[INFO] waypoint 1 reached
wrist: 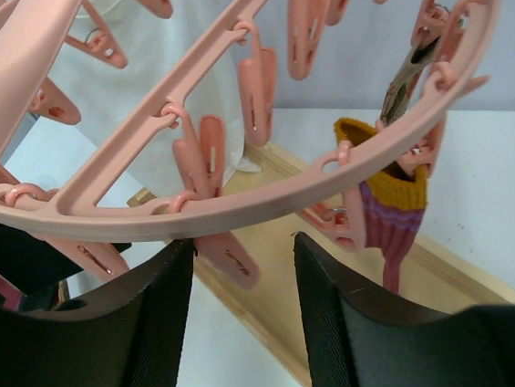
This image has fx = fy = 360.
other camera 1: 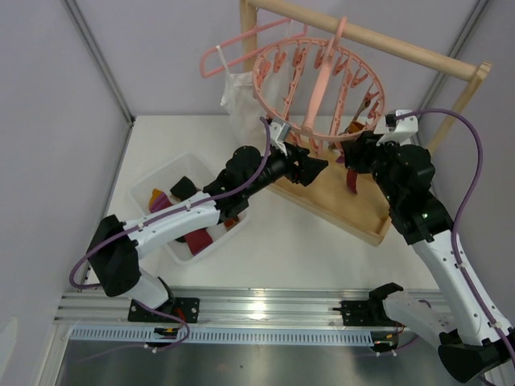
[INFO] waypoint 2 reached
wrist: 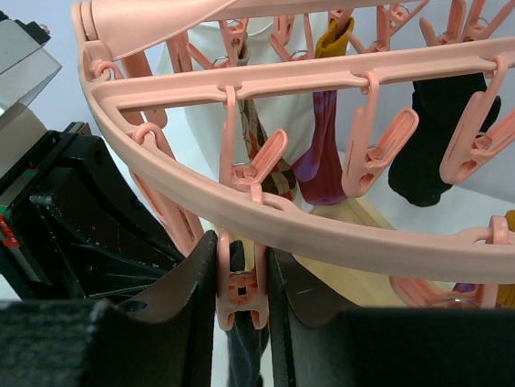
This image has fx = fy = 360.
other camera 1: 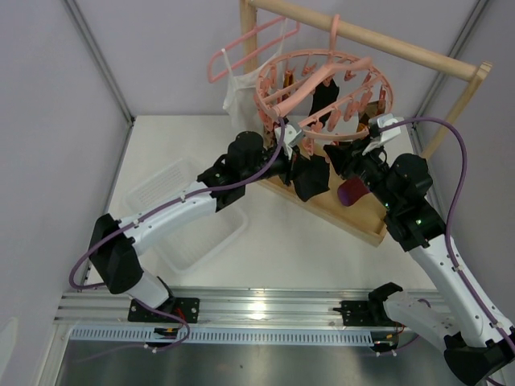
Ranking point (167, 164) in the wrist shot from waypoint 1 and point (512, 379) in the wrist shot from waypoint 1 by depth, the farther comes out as point (167, 164) in the wrist shot from waypoint 1.
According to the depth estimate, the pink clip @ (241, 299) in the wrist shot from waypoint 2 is 13.7 centimetres from the camera.
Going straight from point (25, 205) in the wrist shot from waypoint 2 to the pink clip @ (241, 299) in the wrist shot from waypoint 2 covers 10.1 centimetres.
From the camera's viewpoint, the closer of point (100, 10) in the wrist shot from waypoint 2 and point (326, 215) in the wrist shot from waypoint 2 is point (100, 10) in the wrist shot from waypoint 2.
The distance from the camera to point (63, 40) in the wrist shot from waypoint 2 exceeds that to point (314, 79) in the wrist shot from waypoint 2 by 64.5 centimetres.
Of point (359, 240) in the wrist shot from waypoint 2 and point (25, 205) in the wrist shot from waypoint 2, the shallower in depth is point (359, 240) in the wrist shot from waypoint 2.
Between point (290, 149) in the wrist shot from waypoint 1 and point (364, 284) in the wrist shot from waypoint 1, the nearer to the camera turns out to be point (364, 284) in the wrist shot from waypoint 1.
